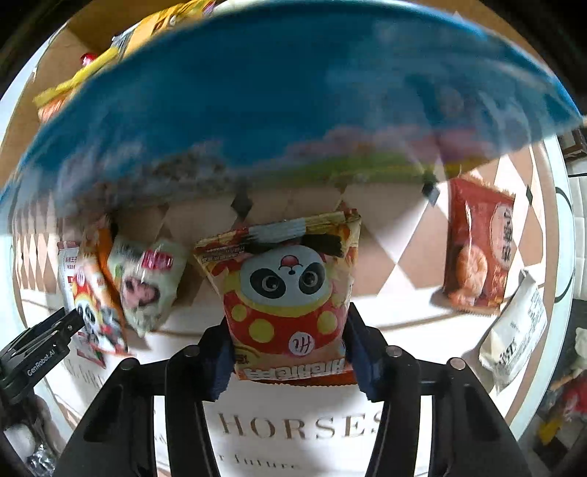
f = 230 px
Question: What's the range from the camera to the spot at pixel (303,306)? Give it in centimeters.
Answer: Looks like 8.4 cm.

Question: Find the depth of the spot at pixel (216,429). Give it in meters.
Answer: Looks like 0.144 m.

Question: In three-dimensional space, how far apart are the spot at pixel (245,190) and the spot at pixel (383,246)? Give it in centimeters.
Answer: It comes to 9.4 cm.

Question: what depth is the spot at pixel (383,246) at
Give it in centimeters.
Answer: 13.8 cm or so.

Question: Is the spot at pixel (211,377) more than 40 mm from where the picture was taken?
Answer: yes

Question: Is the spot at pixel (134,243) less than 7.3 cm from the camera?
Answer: no

